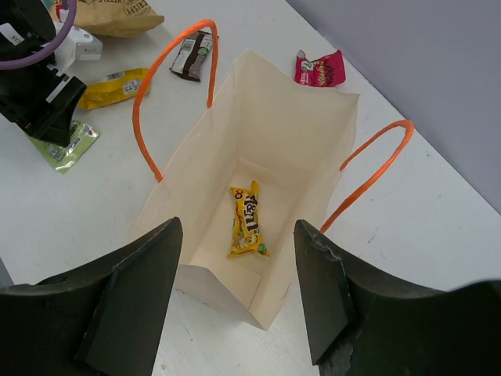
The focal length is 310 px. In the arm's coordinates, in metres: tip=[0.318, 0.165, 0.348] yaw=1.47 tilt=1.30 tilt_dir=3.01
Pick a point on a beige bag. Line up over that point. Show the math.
Beige bag: pixel (275, 132)
Spot straight below the gripper: (219, 293)
Gap right in the image: about 0.053 m
Gap up in the image: about 0.163 m
Image right, in the arm's axes = (cos(yaw), sin(yaw)) = (cos(1.47), sin(1.47)) = (0.101, 0.995)
Image up, in the arm's axes = (-sin(yaw), cos(yaw)) = (-0.995, 0.101)
Move = gap right * image right + gap up * image up = 0.053 * (0.101, 0.995) + 0.163 * (-0.995, 0.101) = (-0.157, 0.069) m
New position = tip + move = (0.318, 0.165) + (-0.157, 0.069) = (0.161, 0.234) m
Distance to move = sqrt((-0.157)^2 + 0.069^2) = 0.171 m
Already lined up (within 0.02 m)? 0.171 >= 0.02, so no
